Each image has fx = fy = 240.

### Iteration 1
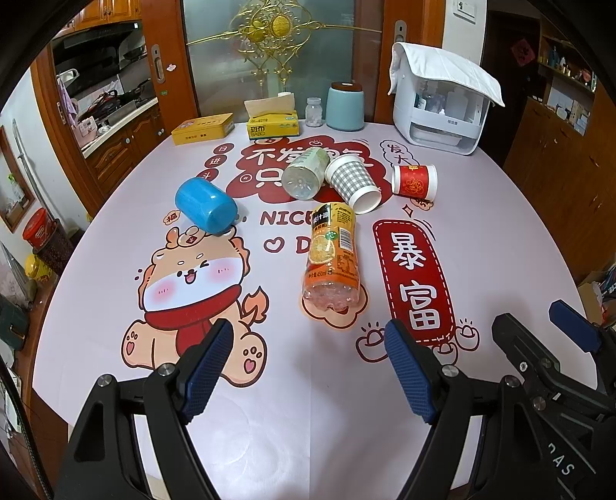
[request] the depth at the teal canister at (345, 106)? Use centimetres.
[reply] About 52.8 cm
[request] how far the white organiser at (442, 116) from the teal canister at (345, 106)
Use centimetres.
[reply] About 26.1 cm
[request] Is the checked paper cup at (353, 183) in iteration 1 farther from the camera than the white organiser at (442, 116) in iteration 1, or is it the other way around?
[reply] The white organiser

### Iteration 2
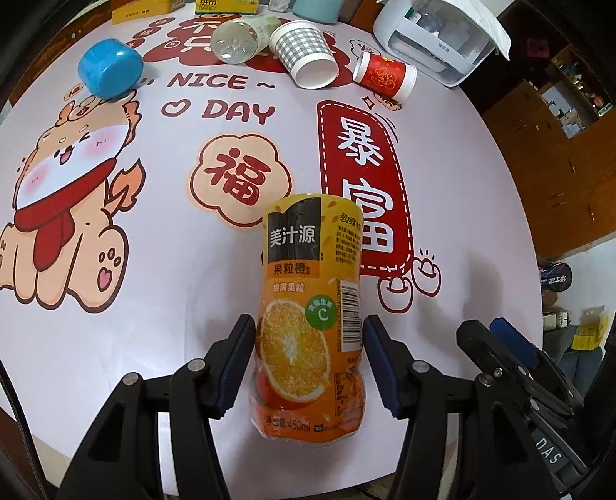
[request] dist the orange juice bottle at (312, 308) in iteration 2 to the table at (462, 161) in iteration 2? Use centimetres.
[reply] About 37.0 cm
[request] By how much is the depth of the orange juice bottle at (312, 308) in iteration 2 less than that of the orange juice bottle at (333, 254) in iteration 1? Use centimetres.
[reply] 14.6 cm
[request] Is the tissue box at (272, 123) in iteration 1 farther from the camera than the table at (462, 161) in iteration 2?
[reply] Yes
